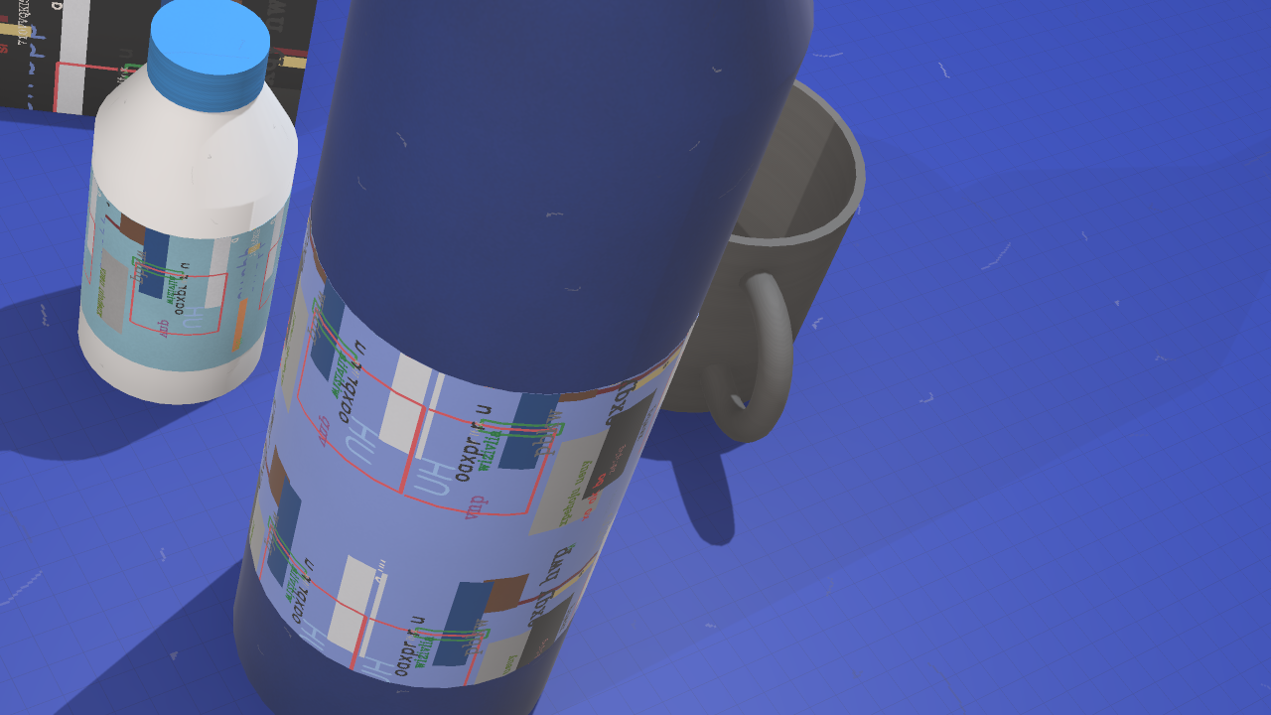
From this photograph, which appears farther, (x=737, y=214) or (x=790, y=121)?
(x=790, y=121)

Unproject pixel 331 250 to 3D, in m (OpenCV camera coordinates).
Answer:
(-0.063, -0.022, 0.427)

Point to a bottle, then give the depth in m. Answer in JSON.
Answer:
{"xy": [187, 210], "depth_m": 0.536}

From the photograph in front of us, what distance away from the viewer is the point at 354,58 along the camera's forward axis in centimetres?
39.6

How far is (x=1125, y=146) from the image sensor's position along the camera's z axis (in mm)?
787

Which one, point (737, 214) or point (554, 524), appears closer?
point (737, 214)

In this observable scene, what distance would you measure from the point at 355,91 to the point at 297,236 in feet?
0.844

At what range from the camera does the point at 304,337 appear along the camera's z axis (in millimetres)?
451

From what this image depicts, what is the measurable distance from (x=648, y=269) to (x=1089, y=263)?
1.210ft

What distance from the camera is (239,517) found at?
22.65 inches

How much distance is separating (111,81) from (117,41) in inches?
0.67

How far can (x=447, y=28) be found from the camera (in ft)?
1.206

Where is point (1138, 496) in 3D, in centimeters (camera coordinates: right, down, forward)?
(16.2, 4.5, 66.8)

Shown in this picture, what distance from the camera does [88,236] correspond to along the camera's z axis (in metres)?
0.567

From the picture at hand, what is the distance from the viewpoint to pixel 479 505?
0.453 m

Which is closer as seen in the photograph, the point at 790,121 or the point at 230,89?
the point at 230,89

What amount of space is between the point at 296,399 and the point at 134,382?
0.141 m

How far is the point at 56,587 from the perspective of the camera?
54.6cm
